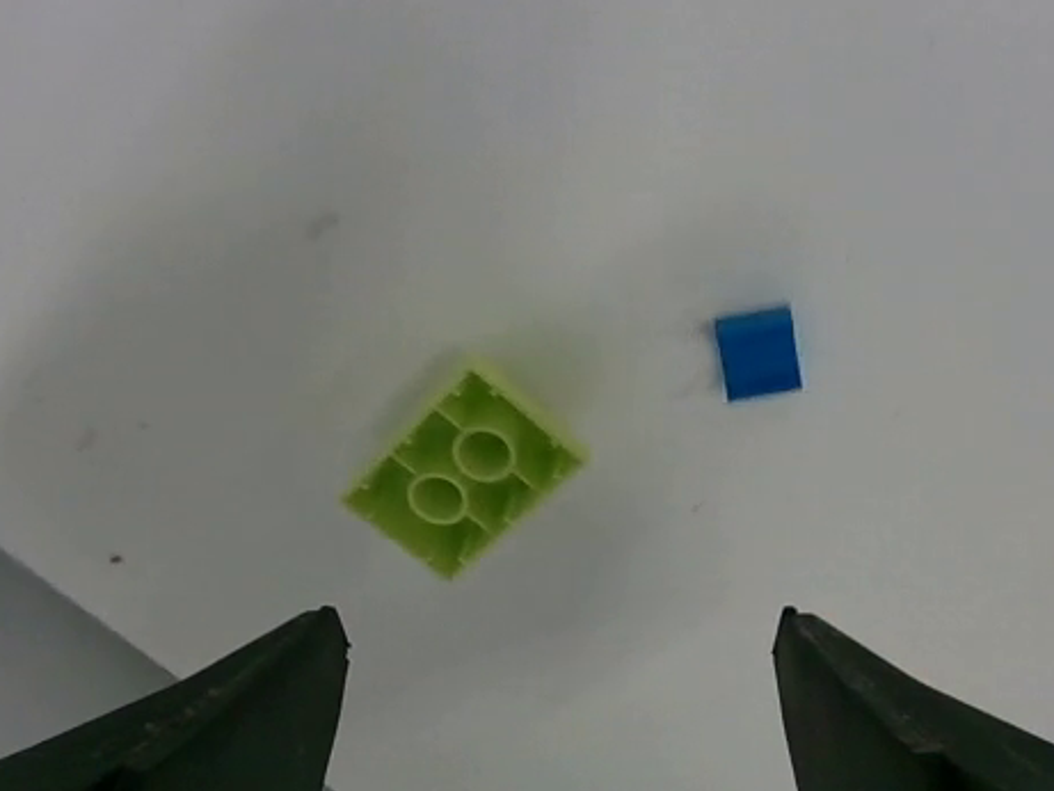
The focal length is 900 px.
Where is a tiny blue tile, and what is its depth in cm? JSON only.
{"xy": [757, 350], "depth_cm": 18.4}
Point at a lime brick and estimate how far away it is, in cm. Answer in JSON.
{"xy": [465, 472], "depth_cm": 18.9}
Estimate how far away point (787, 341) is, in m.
0.18
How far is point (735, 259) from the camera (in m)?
0.18
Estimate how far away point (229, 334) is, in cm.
19.9
